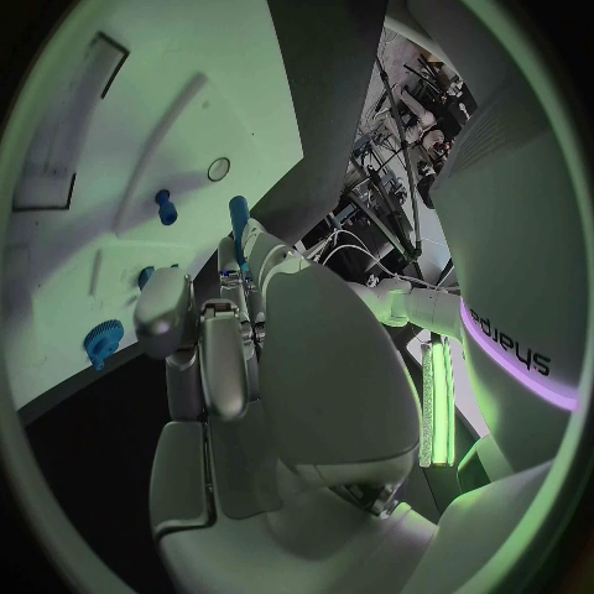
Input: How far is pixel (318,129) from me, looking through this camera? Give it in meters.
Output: 0.17 m.
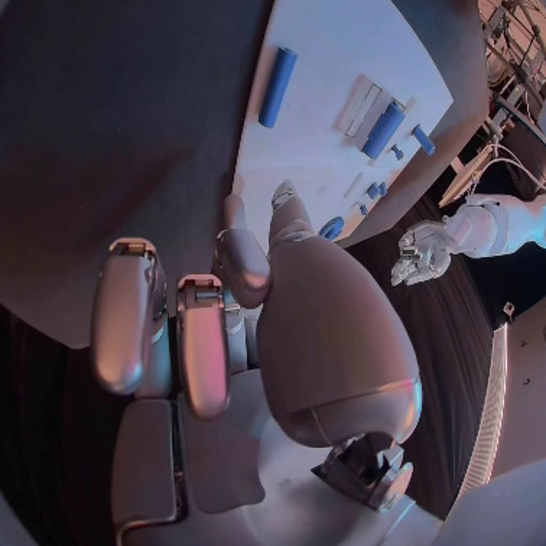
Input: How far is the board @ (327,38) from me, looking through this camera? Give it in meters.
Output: 0.10 m.
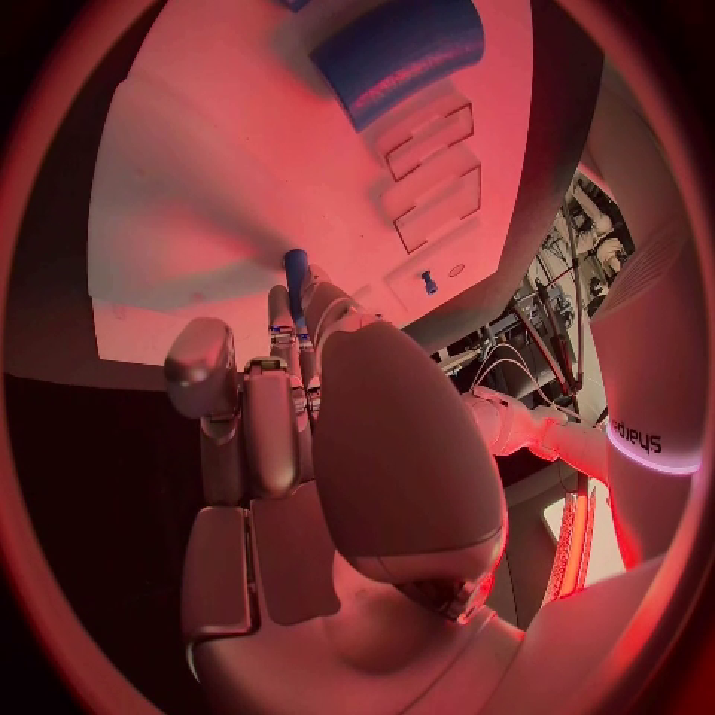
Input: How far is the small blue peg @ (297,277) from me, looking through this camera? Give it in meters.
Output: 0.13 m.
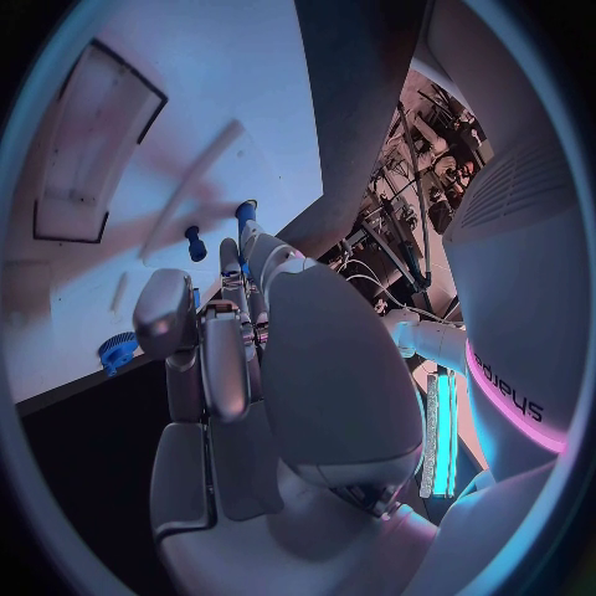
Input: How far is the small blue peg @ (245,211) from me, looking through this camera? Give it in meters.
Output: 0.13 m.
